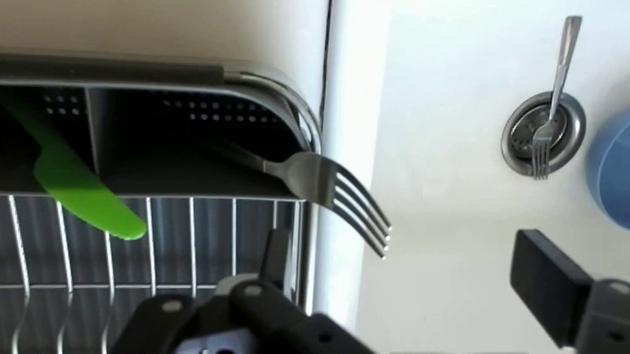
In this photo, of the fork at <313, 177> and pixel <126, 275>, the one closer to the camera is the fork at <313, 177>.
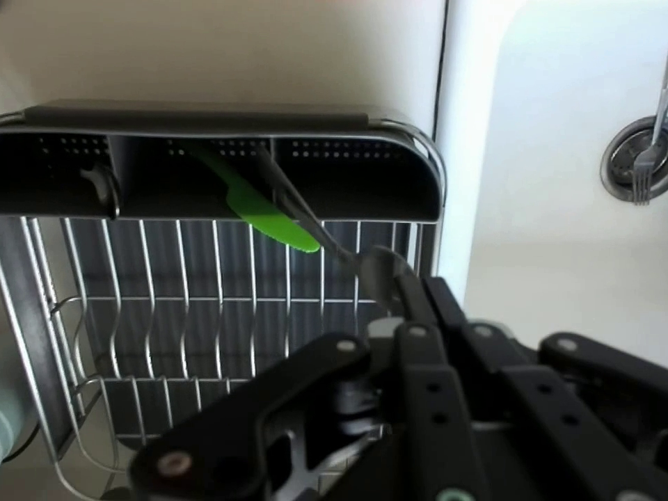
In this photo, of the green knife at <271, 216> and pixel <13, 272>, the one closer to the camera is the green knife at <271, 216>.
